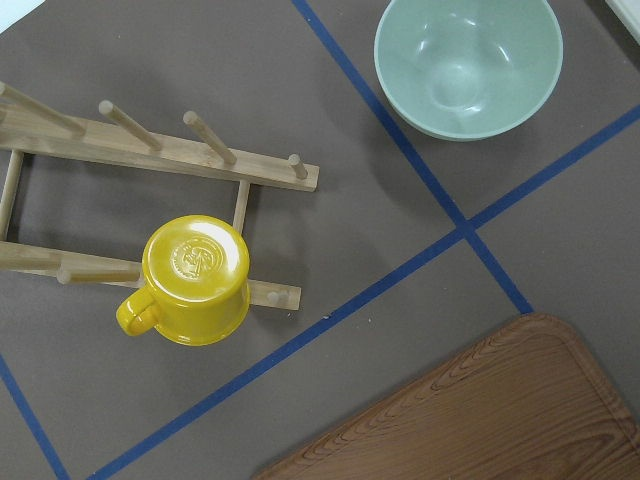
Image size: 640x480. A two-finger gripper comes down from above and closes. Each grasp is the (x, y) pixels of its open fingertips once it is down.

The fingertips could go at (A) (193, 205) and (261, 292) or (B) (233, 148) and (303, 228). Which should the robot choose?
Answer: A

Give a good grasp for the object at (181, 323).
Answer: [[139, 263], [255, 314]]

